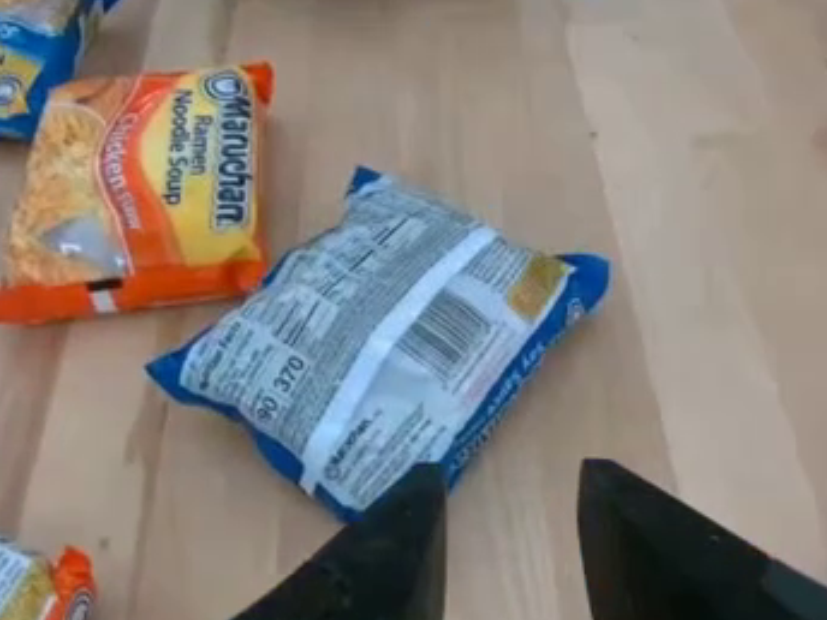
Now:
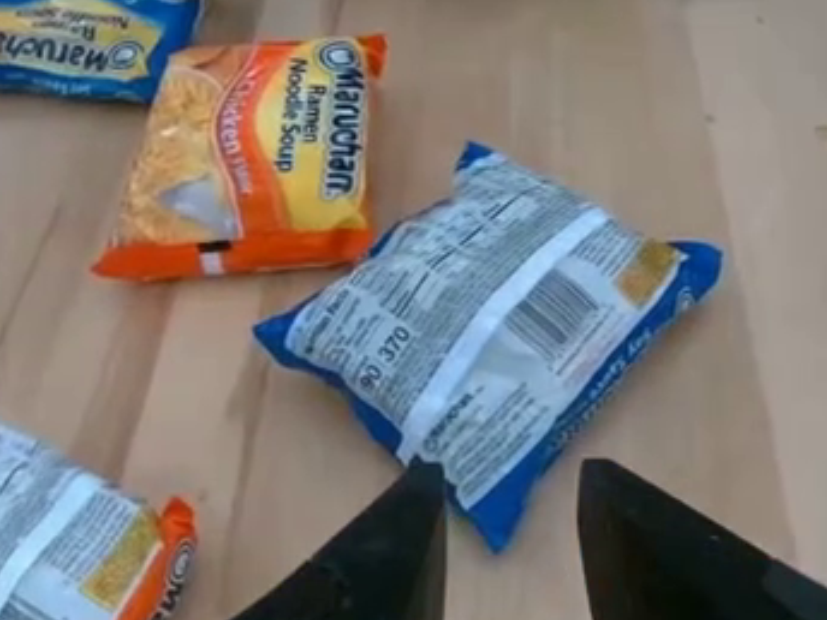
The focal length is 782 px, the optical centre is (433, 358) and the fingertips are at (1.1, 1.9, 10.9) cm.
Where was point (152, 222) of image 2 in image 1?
[38, 263]
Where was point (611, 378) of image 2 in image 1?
[508, 393]
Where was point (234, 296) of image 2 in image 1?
[126, 335]
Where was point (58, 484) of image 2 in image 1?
out of view
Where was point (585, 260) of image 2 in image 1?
[475, 278]
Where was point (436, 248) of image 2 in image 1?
[326, 275]
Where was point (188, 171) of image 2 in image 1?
[73, 209]
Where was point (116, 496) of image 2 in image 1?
[6, 550]
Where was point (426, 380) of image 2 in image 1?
[323, 408]
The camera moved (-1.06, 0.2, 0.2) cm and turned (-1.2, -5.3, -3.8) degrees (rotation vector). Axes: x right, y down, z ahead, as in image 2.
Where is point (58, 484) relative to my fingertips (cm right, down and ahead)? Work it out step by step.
In image 1: out of view, so can't triangulate
Estimated depth ≈ 24.7 cm
Right of the camera = (x - centre x) × depth / focal length = (58 - 433) × 24.7 / 782 = -11.8 cm
Down from the camera = (y - centre y) × depth / focal length = (484 - 358) × 24.7 / 782 = 4.0 cm
Offset = (right, down, depth) - fingertips = (-11.8, 4.0, 24.7) - (1.1, 1.9, 10.9) = (-12.9, 2.1, 13.8) cm
Would closing now pinch that exact spot? no
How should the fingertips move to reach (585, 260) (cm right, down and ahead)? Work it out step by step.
In image 1: (475, 278)
Lens distortion: small
Without the rotation = (475, 278) rotated by (1.2, 5.3, 3.8) degrees = (554, 266)
Parallax in x = 554 - 585 = -31 px
Pixels from centre = 554 - 433 = 121 px
Depth = (focal length × move right - pixels from centre × move ahead) / parallax = (782 × (-1.06) - 121 × 0.2) / (-31) = (-828.92 - 24.2) / (-31) = -853.12 / (-31) = 27.5 cm
Right of the camera = (x - centre x) × depth / focal length = (585 - 433) × 27.5 / 782 = 5.3 cm
Down from the camera = (y - centre y) × depth / focal length = (260 - 358) × 27.5 / 782 = -3.4 cm
Offset = (right, down, depth) - fingertips = (5.3, -3.4, 27.5) - (1.1, 1.9, 10.9) = (4.2, -5.3, 16.6) cm
Would closing now pinch that exact spot? no
